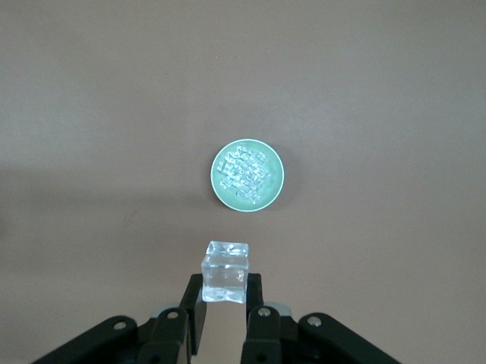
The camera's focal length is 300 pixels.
Operator: What's the actual width across the ice at (225, 265) (millimetres)? A rough figure will do. Tell me briefly.
Robot: I'd estimate 24 mm.
Operator: I need the width of the green bowl. I need it in millimetres. A rough figure will do. Tell me briefly.
Robot: It's about 136 mm across.
Operator: Please estimate how far the green bowl at (270, 189) lies from the ice at (225, 265). I need it in millimetres. A rough figure will do. Tell me briefly.
Robot: 415 mm or so.
